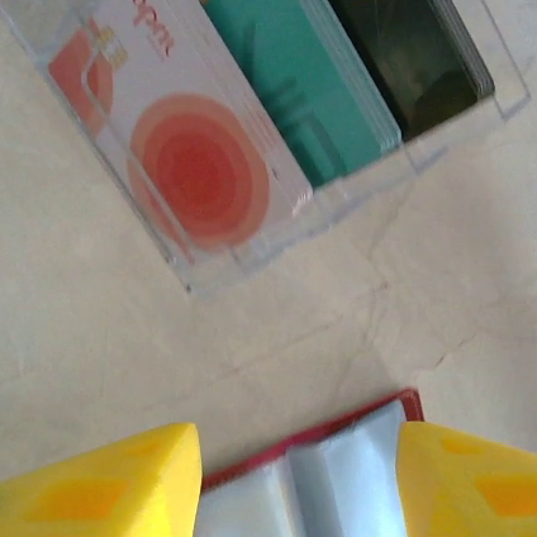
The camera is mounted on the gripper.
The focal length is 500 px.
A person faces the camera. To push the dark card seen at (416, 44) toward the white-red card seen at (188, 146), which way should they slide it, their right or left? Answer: right
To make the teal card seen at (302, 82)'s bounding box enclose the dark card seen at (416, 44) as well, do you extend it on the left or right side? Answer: right
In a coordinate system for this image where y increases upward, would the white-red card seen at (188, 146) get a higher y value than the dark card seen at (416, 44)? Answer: no
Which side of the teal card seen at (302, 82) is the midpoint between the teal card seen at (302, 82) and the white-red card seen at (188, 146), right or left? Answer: left
